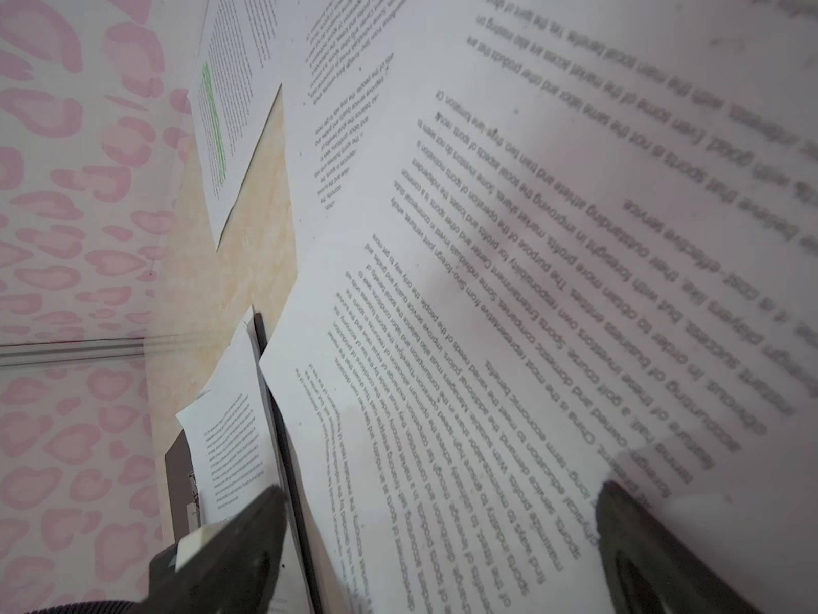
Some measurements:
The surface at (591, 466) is 0 centimetres above the work surface.
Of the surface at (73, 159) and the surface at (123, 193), the surface at (73, 159) is higher.
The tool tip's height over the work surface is 3 centimetres.
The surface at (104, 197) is 7 centimetres above the work surface.
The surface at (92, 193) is 8 centimetres above the work surface.
